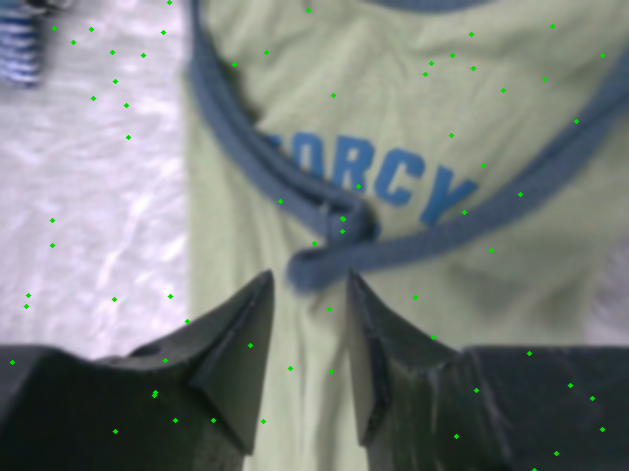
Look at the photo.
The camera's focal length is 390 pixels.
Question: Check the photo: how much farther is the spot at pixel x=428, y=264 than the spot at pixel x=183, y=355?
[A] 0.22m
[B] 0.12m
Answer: B

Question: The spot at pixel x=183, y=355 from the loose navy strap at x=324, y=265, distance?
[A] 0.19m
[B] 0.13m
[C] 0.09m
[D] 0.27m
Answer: B

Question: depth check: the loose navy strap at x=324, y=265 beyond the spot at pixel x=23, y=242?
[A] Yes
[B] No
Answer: B

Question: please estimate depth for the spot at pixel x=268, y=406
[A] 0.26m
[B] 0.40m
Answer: A

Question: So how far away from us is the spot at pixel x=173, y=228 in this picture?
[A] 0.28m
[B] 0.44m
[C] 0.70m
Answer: A

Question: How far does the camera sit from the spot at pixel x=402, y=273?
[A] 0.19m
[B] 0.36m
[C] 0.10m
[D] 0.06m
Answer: A

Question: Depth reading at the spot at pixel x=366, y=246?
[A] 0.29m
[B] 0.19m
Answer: B

